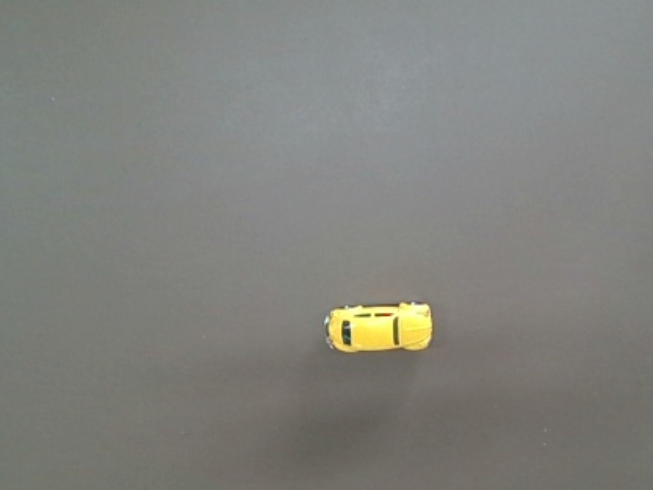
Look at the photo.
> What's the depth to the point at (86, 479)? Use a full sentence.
Seen from the camera, the point at (86, 479) lies at a depth of 674 millimeters.
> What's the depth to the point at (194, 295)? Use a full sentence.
Seen from the camera, the point at (194, 295) lies at a depth of 644 millimeters.
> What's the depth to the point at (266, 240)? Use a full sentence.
Seen from the camera, the point at (266, 240) lies at a depth of 633 millimeters.
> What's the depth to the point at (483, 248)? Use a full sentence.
Seen from the camera, the point at (483, 248) lies at a depth of 617 millimeters.
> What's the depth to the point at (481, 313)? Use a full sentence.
Seen from the camera, the point at (481, 313) lies at a depth of 623 millimeters.
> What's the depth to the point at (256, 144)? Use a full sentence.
Seen from the camera, the point at (256, 144) lies at a depth of 625 millimeters.
